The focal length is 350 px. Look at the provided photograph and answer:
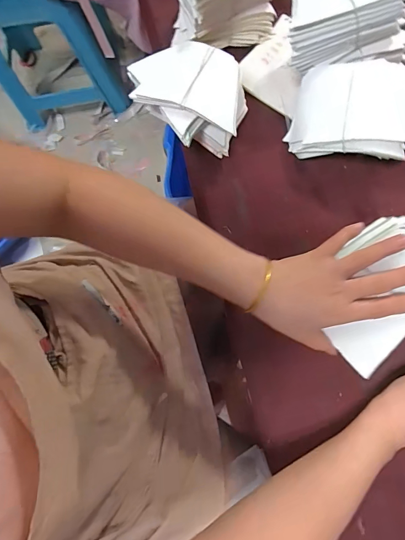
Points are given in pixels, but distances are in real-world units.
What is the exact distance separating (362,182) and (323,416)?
0.940 feet

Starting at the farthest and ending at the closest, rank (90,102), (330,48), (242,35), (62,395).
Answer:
(90,102)
(242,35)
(330,48)
(62,395)

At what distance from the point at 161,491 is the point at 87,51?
1059mm

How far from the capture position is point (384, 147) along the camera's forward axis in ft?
1.220

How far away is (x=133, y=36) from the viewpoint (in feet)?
3.130

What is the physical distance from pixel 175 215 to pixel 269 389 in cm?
22.6

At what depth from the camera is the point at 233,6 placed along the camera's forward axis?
425 mm

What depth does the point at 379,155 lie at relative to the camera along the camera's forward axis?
1.260 feet

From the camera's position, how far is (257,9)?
1.459ft

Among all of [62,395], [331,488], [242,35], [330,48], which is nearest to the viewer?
[62,395]

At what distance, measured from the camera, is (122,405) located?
415 millimetres

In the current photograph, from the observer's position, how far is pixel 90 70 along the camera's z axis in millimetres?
1064

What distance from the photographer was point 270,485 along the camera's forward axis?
328 mm

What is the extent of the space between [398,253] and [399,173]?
0.169m

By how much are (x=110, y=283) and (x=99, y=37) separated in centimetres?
74.6

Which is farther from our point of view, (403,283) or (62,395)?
(403,283)

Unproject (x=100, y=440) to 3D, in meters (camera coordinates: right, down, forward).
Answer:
(-0.097, 0.163, 0.392)

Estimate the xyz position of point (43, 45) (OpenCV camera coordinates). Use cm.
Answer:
(-59.1, -85.1, 130.4)

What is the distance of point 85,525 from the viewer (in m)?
0.410

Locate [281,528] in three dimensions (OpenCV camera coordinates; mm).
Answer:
(63, 191, 292)

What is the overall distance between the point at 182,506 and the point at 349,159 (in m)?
0.463

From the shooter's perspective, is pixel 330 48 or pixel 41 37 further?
pixel 41 37

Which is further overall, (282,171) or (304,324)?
(282,171)
